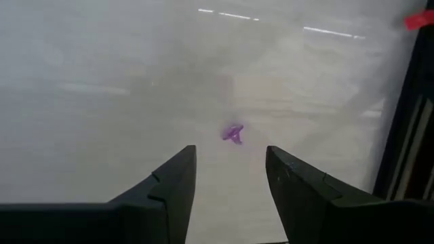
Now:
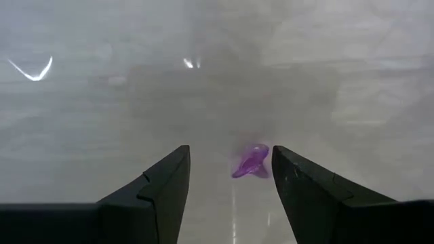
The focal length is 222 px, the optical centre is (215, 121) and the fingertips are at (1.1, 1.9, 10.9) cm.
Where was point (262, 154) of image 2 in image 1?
[239, 128]
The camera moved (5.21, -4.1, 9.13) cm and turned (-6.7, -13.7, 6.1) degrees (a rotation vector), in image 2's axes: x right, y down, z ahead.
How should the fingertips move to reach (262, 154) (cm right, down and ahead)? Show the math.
Match in image 1: (239, 128)
Lens distortion: small
With the camera's turn undone = (239, 128) rotated by (6.7, 13.7, -6.1) degrees = (295, 96)
Shift in y = 96 - 154 = -58 px
Pixels from centre = 96 - 121 = -25 px
Depth = (focal length * move down - pixels from centre * move ahead) / shift = (222 * (-4.1) - (-25) * 9.13) / (-58) = (-910.2 - (-228.25)) / (-58) = -681.95 / (-58) = 11.8 cm
Right of the camera = (x - centre x) * depth / focal length = (262 - 215) * 11.8 / 222 = 2.5 cm
Down from the camera = (y - centre y) * depth / focal length = (154 - 121) * 11.8 / 222 = 1.8 cm
From the fingertips = (right, down, depth) - fingertips = (2.5, 1.8, 11.8) - (1.1, 1.9, 10.9) = (1.4, -0.1, 0.9) cm
Between the fingers? maybe
